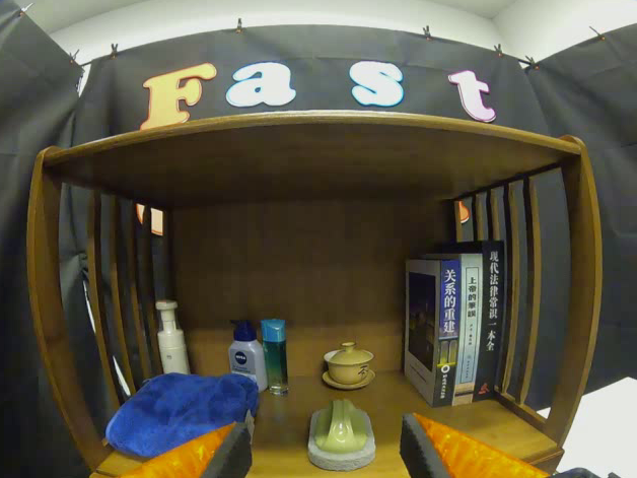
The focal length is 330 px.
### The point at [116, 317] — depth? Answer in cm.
around 37.8 centimetres

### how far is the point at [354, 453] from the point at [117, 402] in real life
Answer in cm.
around 31.2 centimetres

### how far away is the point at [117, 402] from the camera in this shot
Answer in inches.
around 12.8 inches

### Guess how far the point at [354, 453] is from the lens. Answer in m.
around 0.285 metres

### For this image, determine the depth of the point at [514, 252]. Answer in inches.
around 16.3 inches

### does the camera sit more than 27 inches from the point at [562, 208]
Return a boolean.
true

